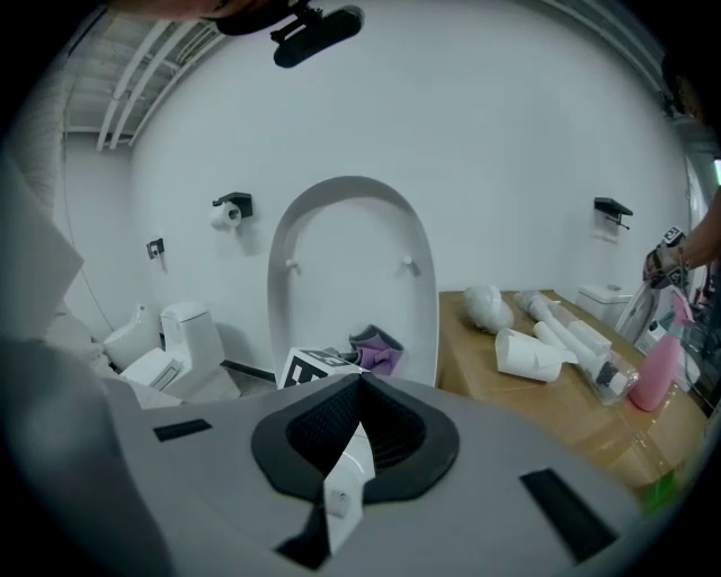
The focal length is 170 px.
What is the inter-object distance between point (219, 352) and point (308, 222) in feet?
2.98

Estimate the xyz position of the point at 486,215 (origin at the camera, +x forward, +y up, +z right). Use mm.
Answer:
(484, 252, 435)

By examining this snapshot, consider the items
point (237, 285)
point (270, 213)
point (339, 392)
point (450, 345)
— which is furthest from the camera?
point (237, 285)

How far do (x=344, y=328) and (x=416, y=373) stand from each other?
0.567ft

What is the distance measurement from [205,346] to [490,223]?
1359 mm

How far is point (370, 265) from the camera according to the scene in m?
0.33

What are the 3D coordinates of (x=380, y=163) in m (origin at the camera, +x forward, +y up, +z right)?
(0.503, 0.425, 0.068)

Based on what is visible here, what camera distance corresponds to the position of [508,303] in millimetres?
457

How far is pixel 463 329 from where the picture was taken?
368mm

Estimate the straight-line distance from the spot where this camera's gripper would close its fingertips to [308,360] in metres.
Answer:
0.08

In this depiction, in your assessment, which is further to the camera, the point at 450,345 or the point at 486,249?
the point at 486,249

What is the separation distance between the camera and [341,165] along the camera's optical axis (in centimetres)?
52.6

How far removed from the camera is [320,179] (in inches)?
21.92

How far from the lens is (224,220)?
0.56m

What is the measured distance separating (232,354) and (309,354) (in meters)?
1.27

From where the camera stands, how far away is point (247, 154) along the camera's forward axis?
1.840 ft

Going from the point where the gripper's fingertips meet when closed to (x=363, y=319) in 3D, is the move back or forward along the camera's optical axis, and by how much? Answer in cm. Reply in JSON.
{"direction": "forward", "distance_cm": 23.8}

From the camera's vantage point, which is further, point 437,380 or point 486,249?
point 486,249

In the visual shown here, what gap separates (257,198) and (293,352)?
741 mm

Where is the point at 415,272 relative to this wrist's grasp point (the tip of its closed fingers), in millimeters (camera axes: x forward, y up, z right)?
(188, 82, 105)

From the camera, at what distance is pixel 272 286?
0.36 metres

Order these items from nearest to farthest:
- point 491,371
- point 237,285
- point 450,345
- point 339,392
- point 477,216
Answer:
point 339,392 < point 491,371 < point 450,345 < point 477,216 < point 237,285

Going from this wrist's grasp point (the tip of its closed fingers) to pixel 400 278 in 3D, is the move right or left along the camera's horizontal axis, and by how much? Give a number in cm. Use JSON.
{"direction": "right", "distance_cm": 8.1}

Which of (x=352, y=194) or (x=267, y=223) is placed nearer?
(x=352, y=194)

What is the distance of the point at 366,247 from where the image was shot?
32.3cm

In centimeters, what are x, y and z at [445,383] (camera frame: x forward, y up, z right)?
(30.2, -19.6, 17.5)

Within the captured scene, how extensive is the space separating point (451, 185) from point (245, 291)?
102.9 centimetres
